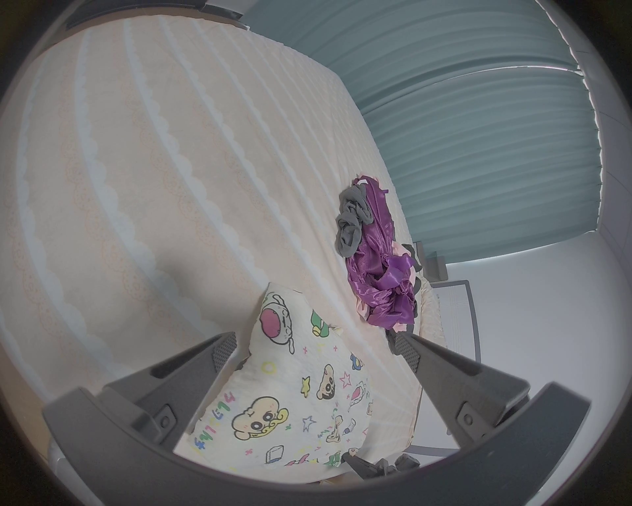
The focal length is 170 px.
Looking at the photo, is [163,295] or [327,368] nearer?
[163,295]

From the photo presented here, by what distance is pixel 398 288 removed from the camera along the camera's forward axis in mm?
346

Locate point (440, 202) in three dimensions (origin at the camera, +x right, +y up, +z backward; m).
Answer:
(1.140, 0.458, -1.295)

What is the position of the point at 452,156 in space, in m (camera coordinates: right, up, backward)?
(1.096, 0.770, -1.006)

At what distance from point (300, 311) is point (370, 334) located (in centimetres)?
27.4

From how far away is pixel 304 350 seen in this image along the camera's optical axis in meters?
0.166

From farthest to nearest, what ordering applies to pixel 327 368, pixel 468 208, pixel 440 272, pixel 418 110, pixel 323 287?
pixel 440 272, pixel 468 208, pixel 418 110, pixel 323 287, pixel 327 368

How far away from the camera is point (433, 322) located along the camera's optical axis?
3.297 feet

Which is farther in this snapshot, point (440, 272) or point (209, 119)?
point (440, 272)

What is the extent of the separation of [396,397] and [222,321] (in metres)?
0.719

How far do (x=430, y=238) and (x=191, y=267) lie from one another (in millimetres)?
1982

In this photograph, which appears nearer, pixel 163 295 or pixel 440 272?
pixel 163 295

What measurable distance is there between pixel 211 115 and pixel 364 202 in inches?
11.63

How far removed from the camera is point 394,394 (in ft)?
1.570

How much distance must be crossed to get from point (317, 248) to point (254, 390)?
8.20 inches

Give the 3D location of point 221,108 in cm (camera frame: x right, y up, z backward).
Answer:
(-12.5, 19.4, -16.7)

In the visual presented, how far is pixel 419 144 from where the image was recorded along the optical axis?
3.536 ft

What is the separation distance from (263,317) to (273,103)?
1.173ft

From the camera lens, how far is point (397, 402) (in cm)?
50.2

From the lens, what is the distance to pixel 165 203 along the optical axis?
11.6 cm

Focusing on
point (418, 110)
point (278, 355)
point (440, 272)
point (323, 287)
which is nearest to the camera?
point (278, 355)

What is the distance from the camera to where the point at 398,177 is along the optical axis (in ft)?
4.360

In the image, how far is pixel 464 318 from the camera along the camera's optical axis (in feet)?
3.553
